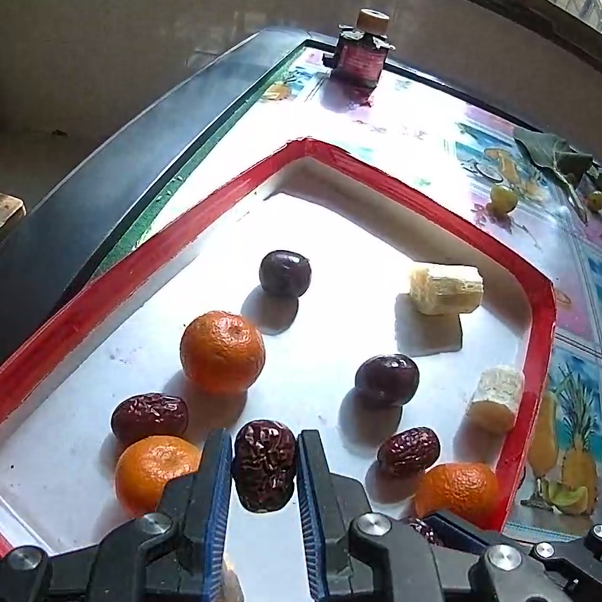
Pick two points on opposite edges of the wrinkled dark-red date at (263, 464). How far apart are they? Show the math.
True span ≈ 2.7 cm
Edge pixels: (260, 513), (267, 419)
Span in pixels = √((267 - 260)² + (513 - 419)²) = 94 px
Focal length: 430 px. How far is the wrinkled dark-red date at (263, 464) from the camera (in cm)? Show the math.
Distance from the camera = focal length × true span / span in pixels = 430 × 2.7 / 94 = 12.4 cm
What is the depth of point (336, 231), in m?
0.261
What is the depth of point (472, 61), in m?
0.896
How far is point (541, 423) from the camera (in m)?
0.207
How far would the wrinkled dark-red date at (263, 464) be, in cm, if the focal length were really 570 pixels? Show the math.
Distance from the camera = focal length × true span / span in pixels = 570 × 2.7 / 94 = 16.4 cm
